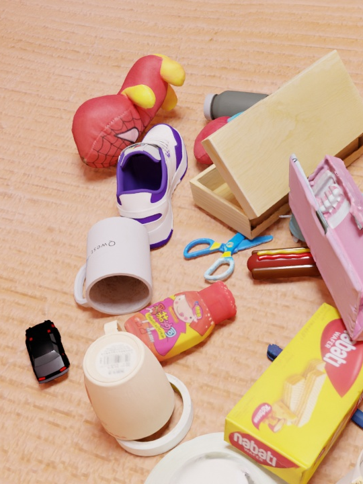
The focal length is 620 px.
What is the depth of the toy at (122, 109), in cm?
97.8
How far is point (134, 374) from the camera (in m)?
0.615
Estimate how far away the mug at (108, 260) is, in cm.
80.6
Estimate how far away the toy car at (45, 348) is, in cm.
75.8
